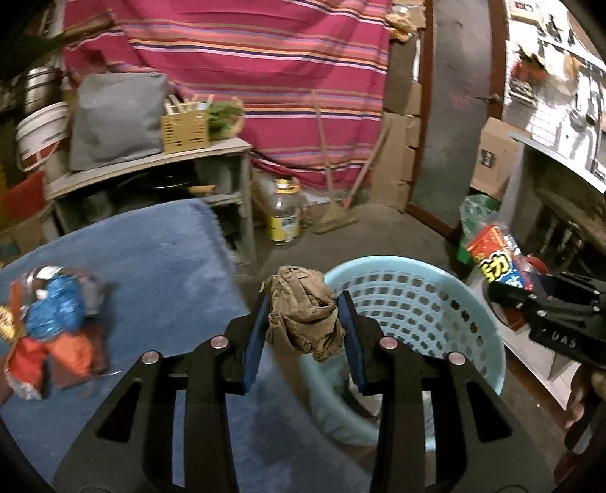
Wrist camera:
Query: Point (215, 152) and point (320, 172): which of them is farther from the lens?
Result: point (320, 172)
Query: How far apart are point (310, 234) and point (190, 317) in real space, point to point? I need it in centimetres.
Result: 111 centimetres
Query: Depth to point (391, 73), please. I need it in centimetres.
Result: 122 centimetres
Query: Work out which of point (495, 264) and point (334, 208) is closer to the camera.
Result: point (495, 264)
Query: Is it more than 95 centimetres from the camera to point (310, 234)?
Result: yep
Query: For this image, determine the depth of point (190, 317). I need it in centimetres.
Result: 21 centimetres
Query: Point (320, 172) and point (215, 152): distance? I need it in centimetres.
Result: 81 centimetres
